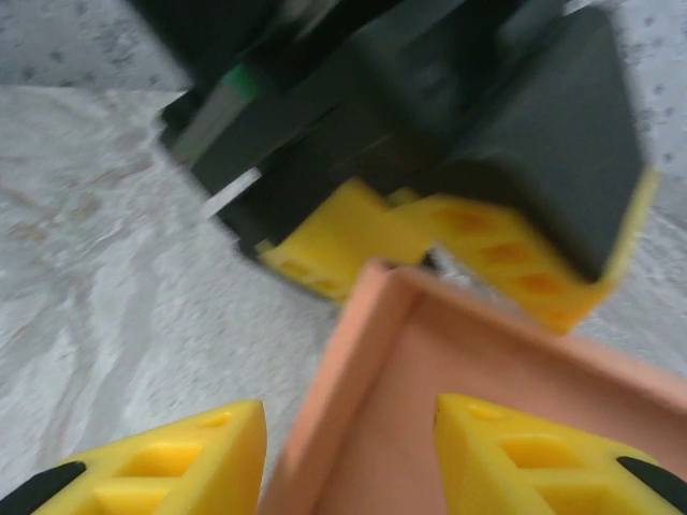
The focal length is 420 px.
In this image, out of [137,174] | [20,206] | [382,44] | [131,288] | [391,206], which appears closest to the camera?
[382,44]

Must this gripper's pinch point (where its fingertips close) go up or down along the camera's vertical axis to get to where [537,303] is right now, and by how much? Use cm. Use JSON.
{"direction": "up", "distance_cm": 2.6}

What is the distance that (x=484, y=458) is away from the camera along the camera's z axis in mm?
64

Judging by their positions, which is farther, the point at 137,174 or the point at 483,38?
the point at 137,174

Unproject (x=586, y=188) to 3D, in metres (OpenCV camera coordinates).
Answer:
(0.040, -0.012, 0.069)

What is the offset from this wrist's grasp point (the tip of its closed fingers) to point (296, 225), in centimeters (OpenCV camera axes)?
(-1.4, -4.4, 2.3)

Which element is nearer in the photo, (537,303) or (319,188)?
(537,303)

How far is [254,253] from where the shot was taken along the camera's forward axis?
123mm

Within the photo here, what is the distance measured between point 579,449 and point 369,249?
0.249 ft

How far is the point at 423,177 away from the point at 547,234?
0.022 meters

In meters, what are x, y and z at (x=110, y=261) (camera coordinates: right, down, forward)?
(-0.126, 0.002, 0.224)

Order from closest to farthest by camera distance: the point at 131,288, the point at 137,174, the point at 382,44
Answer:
the point at 382,44
the point at 131,288
the point at 137,174

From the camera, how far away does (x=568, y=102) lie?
6.9 centimetres

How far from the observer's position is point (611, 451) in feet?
0.212

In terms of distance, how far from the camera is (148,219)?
25.8 cm

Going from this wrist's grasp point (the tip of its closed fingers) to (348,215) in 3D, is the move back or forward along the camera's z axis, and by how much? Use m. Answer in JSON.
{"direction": "forward", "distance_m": 0.032}

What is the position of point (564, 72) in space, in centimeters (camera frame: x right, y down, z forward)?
(3.6, -3.1, 6.9)

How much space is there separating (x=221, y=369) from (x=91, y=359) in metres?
0.054

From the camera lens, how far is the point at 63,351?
17.6 cm

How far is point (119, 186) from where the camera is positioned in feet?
0.921

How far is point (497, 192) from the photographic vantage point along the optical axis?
0.201 ft

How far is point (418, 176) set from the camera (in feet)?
0.209

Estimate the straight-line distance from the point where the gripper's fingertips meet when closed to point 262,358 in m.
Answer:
0.107

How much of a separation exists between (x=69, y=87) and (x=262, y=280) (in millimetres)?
319

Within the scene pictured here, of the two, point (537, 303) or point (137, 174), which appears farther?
point (137, 174)

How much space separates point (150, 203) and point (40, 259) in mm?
74

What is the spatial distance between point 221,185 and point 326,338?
12.7 cm
